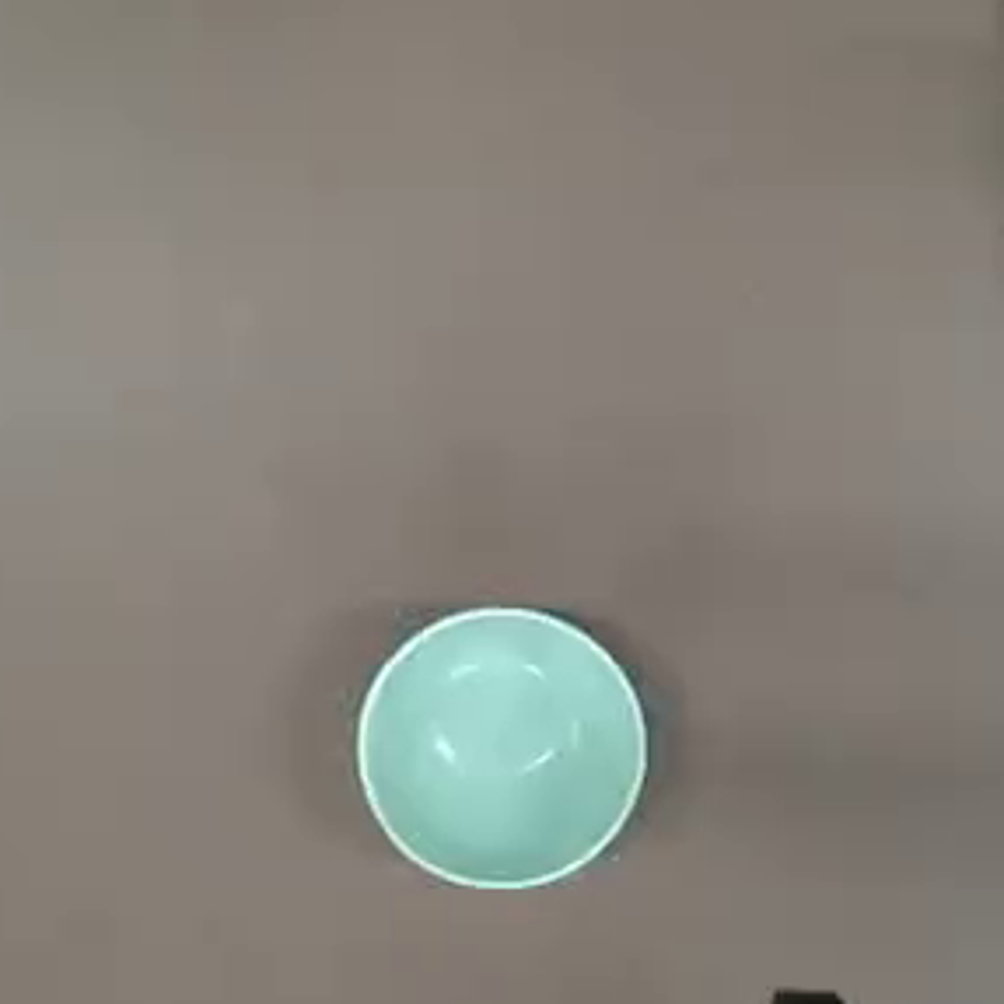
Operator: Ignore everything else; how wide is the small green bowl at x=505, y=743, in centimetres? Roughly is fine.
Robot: 13 cm
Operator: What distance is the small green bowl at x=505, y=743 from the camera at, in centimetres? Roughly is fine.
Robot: 62 cm
